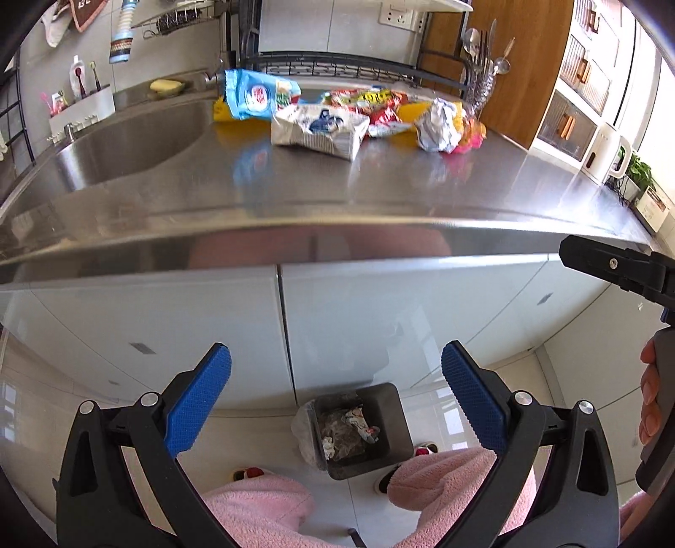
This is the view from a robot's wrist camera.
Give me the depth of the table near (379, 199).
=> 7.0 inches.
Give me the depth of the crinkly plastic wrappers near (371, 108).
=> 9.9 inches.
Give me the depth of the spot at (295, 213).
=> 6.1 inches.
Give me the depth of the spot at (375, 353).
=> 16.2 inches.
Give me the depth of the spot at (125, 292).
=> 7.5 inches.
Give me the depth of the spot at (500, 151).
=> 13.4 inches.
